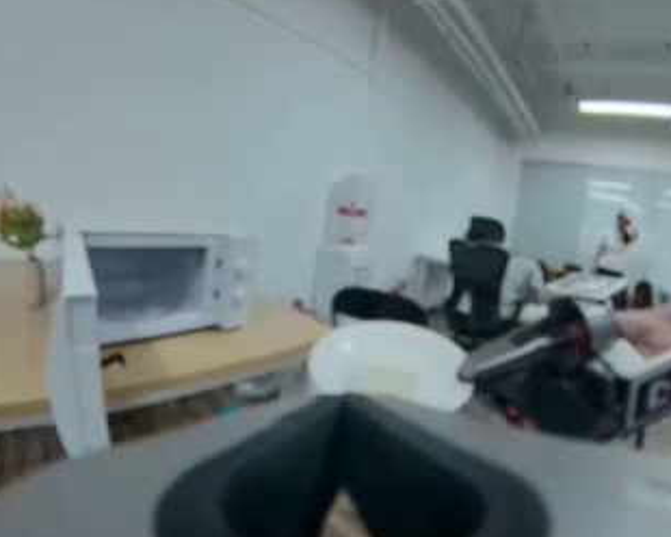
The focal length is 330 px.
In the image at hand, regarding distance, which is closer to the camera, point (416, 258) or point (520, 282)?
point (520, 282)

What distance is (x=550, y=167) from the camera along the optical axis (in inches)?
155.81

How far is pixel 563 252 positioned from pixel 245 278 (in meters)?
4.490

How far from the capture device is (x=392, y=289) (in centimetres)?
268.6

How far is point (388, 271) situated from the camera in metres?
2.718

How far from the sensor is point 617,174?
11.073 ft

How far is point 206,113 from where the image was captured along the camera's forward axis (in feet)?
4.577

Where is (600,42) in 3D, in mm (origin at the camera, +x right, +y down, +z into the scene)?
(3050, -2488, 2562)

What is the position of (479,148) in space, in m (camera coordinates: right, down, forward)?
(1.748, -1.427, 3.577)

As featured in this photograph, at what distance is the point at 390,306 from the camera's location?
4.466 feet

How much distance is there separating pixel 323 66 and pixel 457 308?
1.828 meters

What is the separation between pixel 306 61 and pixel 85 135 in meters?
1.271

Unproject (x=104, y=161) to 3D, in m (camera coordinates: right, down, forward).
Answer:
(-0.960, -0.425, 1.141)

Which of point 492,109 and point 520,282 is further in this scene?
point 492,109

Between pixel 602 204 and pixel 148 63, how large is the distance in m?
4.944

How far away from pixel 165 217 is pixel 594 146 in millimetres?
5016

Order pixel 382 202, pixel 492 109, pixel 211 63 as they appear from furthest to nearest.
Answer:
pixel 492 109 → pixel 382 202 → pixel 211 63

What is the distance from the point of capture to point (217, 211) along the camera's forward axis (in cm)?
157.1

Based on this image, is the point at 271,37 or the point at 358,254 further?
the point at 358,254

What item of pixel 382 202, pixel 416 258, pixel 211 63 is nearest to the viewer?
pixel 211 63

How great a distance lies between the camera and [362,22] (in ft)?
6.291

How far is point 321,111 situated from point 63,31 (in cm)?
141.9

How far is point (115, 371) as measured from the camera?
54.0cm
